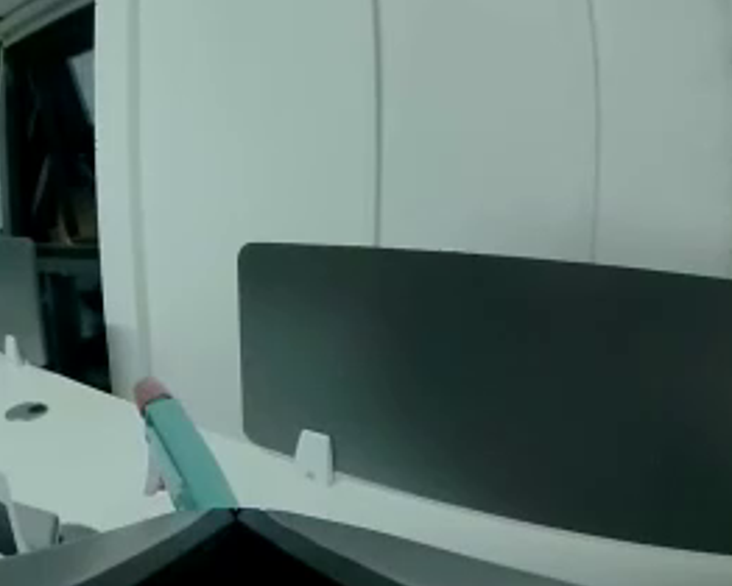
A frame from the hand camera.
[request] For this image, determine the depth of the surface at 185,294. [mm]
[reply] 712 mm
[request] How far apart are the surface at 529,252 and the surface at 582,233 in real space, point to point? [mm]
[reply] 75 mm
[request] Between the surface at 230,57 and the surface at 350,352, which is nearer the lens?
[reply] the surface at 350,352
